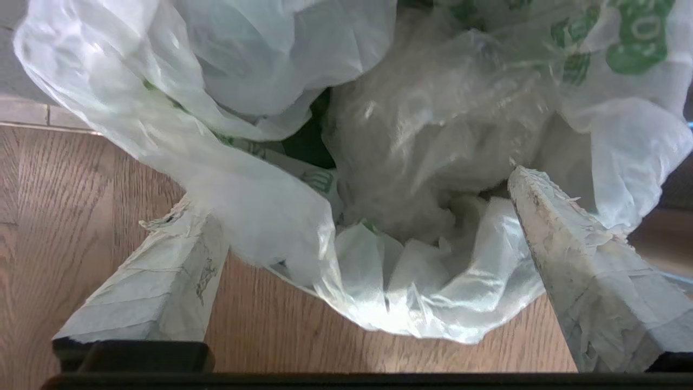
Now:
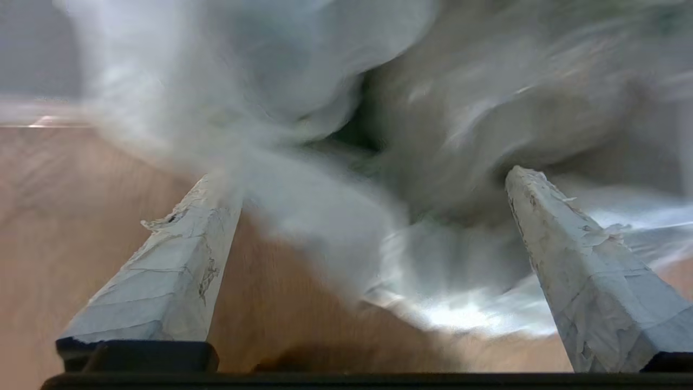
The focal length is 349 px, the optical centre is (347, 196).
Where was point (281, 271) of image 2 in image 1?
[223, 300]
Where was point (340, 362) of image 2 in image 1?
out of view
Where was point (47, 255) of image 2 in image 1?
out of view
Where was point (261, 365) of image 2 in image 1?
out of view
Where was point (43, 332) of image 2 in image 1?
out of view
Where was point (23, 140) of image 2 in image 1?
out of view
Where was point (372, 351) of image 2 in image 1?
hidden
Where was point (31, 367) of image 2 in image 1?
out of view
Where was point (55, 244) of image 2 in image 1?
out of view
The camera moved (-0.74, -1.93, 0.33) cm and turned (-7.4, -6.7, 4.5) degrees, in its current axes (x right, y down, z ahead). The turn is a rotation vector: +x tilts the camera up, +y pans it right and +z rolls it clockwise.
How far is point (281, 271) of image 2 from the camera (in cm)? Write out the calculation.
Match in image 1: (223, 300)
Lens distortion: small
Corrected for the turn = (223, 300) rotated by (7.4, 6.7, -4.5) degrees = (276, 257)
Disparity in y = 257 - 271 = -14 px
Pixels from centre = 257 - 196 = 61 px
Depth = (focal length × move down - pixels from centre × move ahead) / disparity = (349 × (-1.93) - 61 × 0.33) / (-14) = (-673.57 - 20.13) / (-14) = -693.7 / (-14) = 49.6 cm
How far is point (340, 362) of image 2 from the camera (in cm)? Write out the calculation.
Match in image 1: out of view, so can't triangulate
Depth ≈ 51.4 cm
